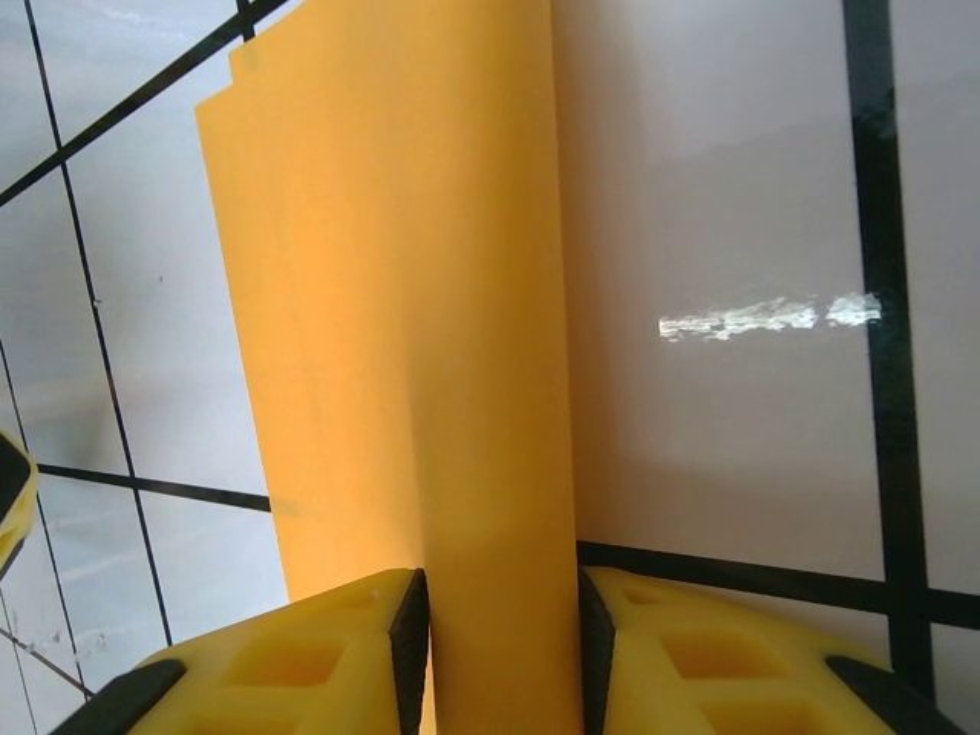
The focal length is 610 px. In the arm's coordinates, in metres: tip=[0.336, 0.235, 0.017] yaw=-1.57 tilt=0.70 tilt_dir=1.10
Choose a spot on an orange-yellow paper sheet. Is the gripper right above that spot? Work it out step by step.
Orange-yellow paper sheet: at (378, 137)
Spot straight below the gripper: (502, 597)
Offset right in the image ≈ -0.024 m
Offset up in the image ≈ 0.072 m
Image right, in the arm's axes = (cos(yaw), sin(yaw)) = (cos(-1.57), sin(-1.57)) = (0.001, -1.000)
Image up, in the arm's axes = (-sin(yaw), cos(yaw)) = (1.000, 0.001)
Move = offset right · image right + offset up · image up = -0.024 · (0.001, -1.000) + 0.072 · (1.000, 0.001) = (0.072, 0.024) m
Target = tip + move = (0.336, 0.235) + (0.072, 0.024) = (0.408, 0.259) m
Distance to move = √(0.072² + 0.024²) = 0.076 m
Lined up (within 0.02 m)? 0.076 ≥ 0.02, so no
